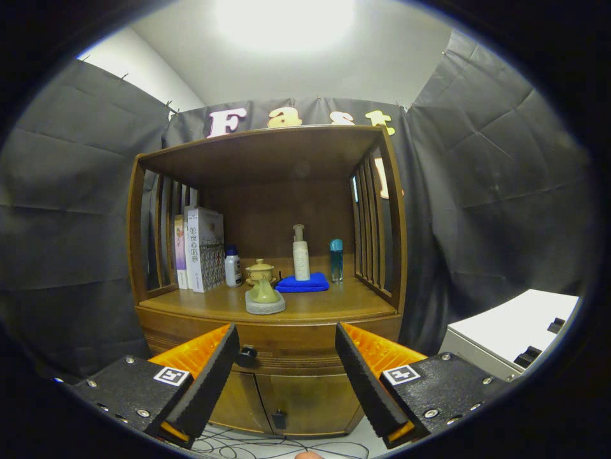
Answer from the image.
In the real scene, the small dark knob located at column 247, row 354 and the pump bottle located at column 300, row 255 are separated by 35.8 centimetres, point to point.
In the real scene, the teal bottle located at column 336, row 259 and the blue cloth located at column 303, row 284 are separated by 12.8 centimetres, point to point.
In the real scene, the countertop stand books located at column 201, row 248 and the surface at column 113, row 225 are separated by 70.2 centimetres, point to point.
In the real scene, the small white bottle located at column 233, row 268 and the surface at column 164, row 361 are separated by 49.3 centimetres, point to point.
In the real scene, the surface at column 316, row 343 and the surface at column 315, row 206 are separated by 49.5 centimetres, point to point.
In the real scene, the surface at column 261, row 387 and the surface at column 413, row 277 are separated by 115.7 centimetres, point to point.
